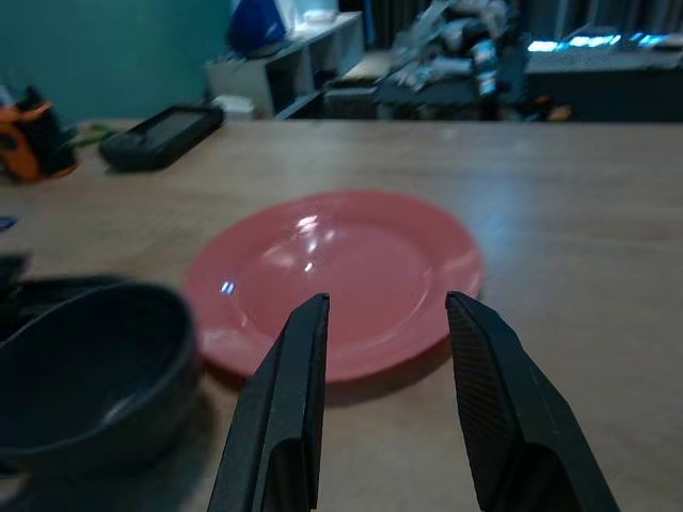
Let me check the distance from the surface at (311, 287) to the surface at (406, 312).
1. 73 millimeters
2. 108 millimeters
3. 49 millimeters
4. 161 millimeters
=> 1
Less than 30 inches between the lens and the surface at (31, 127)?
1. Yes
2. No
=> 1
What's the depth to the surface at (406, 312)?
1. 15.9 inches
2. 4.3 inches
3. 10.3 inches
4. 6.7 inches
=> 3
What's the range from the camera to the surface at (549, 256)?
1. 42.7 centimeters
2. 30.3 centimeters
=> 2
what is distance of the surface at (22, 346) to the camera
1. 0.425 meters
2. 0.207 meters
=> 2
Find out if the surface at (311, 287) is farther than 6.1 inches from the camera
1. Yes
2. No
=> 1
